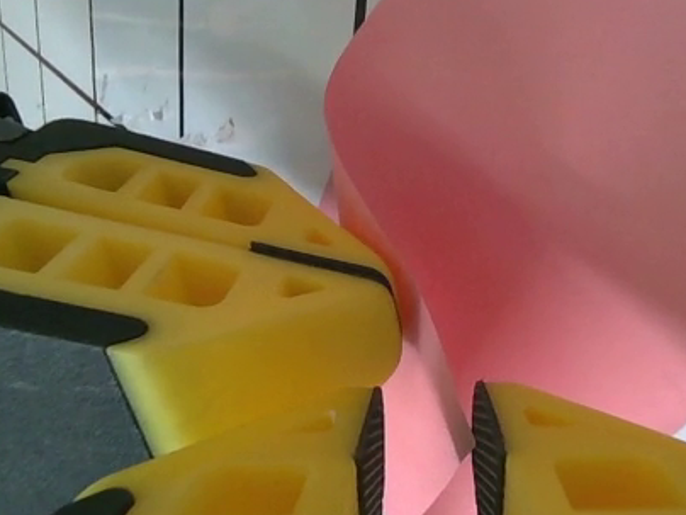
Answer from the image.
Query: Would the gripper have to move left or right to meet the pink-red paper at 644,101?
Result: right
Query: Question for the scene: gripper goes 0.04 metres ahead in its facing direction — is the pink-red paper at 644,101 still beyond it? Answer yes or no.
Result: no
